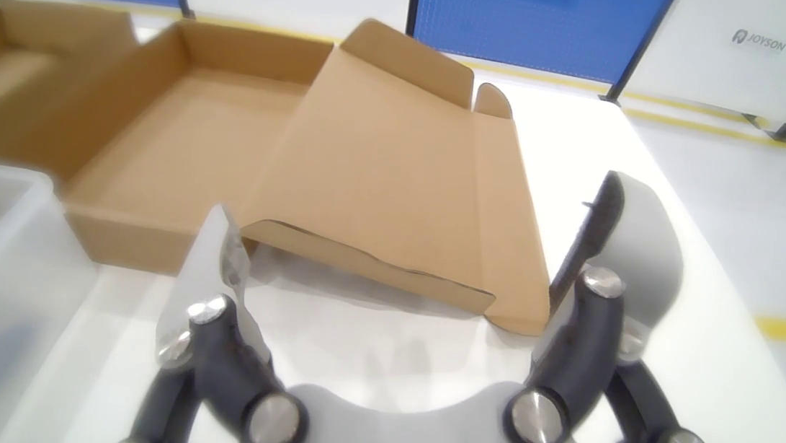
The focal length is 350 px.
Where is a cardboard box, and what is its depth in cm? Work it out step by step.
Pixel: (354, 156)
Edge pixels: (54, 110), (527, 190)
Span in the image = √((527 − 54)² + (190 − 110)²) = 480 px
Physical span ≈ 48.3 cm
Distance from the camera = focal length × physical span / span in the image = 350 × 48.3 / 480 = 35.2 cm
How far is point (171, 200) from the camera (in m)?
0.327
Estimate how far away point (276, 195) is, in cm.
26.5
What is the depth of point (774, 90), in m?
2.359
